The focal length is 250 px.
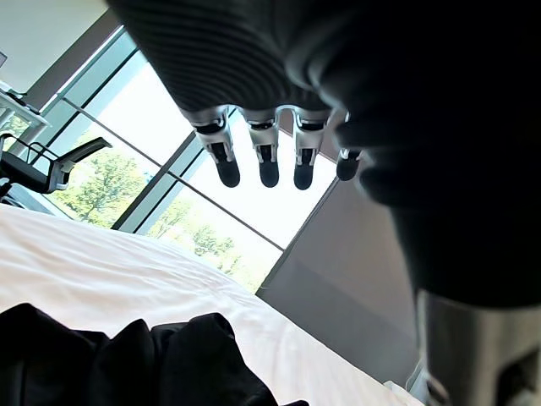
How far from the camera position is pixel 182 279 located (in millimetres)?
614

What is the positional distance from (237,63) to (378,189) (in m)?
0.056

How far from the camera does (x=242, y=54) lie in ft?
0.246

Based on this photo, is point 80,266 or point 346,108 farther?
point 80,266

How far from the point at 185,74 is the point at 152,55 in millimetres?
10

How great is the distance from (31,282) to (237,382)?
0.294 m

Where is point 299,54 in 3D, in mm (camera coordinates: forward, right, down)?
(61, 5, -37)

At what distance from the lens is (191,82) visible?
3.45 inches

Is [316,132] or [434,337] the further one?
[316,132]

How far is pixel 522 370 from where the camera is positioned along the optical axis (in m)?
0.061

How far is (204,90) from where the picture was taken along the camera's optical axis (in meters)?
0.091

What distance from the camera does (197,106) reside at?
105mm

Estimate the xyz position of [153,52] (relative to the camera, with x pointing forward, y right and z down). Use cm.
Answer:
(7.6, -3.7, -4.7)

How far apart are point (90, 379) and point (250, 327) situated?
1.491 feet

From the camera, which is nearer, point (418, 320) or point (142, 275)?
point (418, 320)

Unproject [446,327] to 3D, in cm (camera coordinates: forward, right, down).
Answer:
(6.5, 4.3, 3.0)

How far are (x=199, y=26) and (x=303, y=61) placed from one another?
31 mm

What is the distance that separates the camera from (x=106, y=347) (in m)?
0.195

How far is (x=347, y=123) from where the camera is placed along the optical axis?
6.5 centimetres

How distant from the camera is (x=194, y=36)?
7.1cm

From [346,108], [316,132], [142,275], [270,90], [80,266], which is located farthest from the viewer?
[142,275]

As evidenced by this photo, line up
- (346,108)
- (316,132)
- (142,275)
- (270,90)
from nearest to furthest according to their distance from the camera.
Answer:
(346,108), (270,90), (316,132), (142,275)

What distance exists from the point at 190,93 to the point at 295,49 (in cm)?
5.0
